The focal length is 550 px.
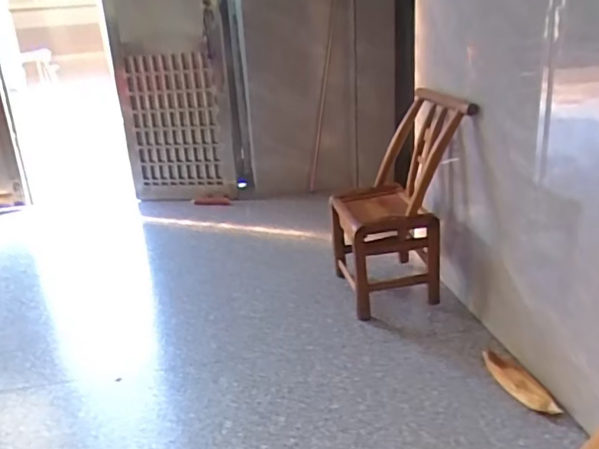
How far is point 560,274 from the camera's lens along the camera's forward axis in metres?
1.414

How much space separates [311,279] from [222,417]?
0.656m

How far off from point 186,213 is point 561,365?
1763 mm

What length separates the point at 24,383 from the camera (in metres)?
1.370

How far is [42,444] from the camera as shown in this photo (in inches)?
46.48

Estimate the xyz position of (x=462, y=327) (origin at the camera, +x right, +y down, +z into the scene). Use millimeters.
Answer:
(455, 289, 1542)

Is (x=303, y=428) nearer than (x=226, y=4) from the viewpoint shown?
Yes

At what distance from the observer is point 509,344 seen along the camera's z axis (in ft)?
4.727

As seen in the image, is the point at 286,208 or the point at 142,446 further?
the point at 286,208

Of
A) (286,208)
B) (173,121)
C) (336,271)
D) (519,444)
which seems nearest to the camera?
(519,444)

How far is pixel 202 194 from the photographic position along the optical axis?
2.523 metres

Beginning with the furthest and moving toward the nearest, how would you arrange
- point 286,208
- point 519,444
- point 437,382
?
1. point 286,208
2. point 437,382
3. point 519,444

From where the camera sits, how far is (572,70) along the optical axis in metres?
2.229

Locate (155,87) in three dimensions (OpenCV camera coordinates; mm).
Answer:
(-607, -578, 2282)

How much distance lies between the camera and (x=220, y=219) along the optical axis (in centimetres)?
250.7

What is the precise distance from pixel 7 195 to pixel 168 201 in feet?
2.474

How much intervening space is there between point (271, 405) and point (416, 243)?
623 millimetres

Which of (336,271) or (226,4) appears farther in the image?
(226,4)

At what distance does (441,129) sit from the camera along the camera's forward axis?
1527mm

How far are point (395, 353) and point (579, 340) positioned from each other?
0.469 m

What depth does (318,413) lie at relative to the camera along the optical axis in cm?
125.9

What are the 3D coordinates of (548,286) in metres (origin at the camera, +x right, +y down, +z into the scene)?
(0.631, 0.158, 1.406)

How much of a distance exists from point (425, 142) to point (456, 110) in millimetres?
162
